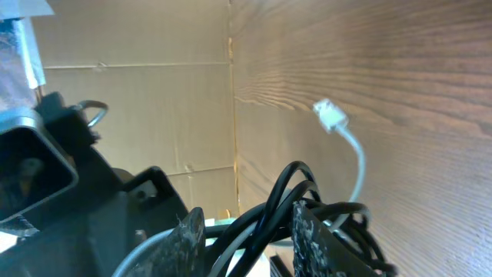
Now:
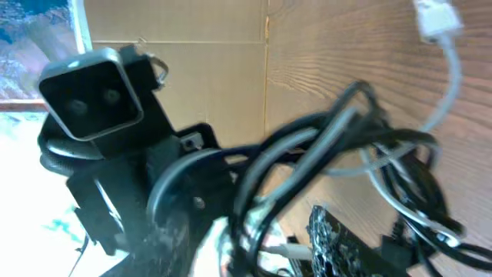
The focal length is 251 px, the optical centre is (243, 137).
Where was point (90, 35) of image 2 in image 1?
[41, 61]
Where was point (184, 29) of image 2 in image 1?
[146, 52]
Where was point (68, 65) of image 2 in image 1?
moved
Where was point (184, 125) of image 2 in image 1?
[151, 151]
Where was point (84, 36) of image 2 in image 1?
[34, 62]
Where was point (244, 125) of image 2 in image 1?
[215, 146]
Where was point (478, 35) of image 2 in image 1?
[432, 34]
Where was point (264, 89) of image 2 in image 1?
[232, 108]
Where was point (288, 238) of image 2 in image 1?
[271, 258]
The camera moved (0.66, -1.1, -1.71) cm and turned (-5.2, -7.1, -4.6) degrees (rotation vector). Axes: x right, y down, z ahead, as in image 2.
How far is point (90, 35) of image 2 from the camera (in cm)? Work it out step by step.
Match in image 1: (41, 61)
Lens distortion: small
Without the rotation = (41, 61) rotated by (5.2, 7.1, 4.6) degrees = (89, 29)
Parallax in y = 29 - 35 = -6 px, too small to triangulate
Estimated depth ≈ 77.2 cm
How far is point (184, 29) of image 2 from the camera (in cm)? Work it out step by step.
Match in image 1: (146, 52)
Lens distortion: small
Without the rotation = (146, 52) rotated by (5.2, 7.1, 4.6) degrees = (185, 23)
Parallax in y = 23 - 29 = -6 px, too small to triangulate
Estimated depth ≈ 80.7 cm
